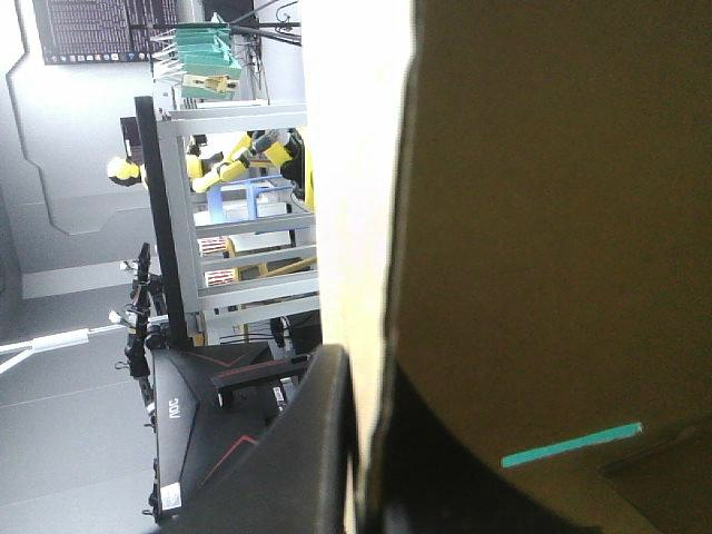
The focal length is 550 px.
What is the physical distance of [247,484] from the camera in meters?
0.068

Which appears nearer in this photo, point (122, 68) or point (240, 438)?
point (240, 438)

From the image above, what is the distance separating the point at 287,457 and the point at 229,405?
3419mm

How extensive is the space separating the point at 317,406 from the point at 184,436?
312.9 centimetres

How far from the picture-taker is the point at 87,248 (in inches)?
178.15

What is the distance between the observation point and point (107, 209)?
4446mm

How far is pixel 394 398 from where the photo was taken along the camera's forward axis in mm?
90

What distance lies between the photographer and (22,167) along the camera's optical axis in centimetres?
418.4

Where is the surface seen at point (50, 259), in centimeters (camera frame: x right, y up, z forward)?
(-242.0, -16.2, 447.0)

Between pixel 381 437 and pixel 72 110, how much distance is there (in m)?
4.680

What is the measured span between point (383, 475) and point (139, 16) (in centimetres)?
461.0

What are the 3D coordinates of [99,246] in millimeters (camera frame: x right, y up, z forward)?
(-2066, -55, 4547)

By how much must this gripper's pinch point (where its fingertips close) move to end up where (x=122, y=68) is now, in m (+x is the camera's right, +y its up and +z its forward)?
(-1.719, 1.322, 4.055)

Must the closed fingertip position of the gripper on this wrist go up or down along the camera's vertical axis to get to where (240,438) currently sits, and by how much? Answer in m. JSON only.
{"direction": "down", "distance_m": 1.021}

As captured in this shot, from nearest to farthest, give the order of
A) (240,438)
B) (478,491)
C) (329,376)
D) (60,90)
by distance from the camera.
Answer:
(478,491) < (329,376) < (240,438) < (60,90)

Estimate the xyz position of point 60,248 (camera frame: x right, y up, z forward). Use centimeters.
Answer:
(-233.8, -7.2, 446.7)

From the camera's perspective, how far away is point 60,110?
412.5 centimetres

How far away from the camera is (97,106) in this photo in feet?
13.746

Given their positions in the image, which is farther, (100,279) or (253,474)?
(100,279)

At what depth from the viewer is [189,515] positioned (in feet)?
0.200

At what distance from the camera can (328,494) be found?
2.59 inches

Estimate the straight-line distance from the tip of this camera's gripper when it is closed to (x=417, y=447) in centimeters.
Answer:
4.4

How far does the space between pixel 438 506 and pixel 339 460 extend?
0.019 m

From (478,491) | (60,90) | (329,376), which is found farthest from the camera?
(60,90)

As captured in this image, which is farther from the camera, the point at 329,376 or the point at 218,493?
the point at 329,376

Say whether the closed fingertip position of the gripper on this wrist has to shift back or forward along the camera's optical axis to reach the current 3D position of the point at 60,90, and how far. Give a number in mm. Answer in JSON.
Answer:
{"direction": "forward", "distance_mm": 3967}

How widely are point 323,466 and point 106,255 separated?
16.233ft
